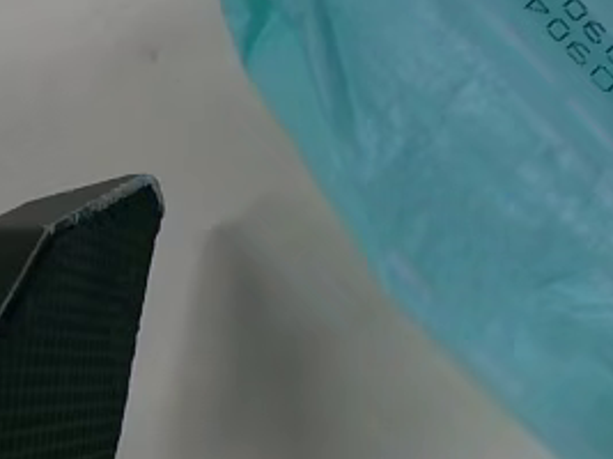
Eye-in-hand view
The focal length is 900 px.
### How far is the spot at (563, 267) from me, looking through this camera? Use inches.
The depth is 3.8 in.

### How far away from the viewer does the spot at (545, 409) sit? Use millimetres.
97 mm from the camera.

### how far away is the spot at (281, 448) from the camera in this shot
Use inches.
4.4 in from the camera.

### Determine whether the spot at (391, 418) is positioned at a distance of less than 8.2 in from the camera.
yep

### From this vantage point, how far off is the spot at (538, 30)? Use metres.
Maybe 0.100 m.

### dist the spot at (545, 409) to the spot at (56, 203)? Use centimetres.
Roughly 5.5 cm in a straight line.

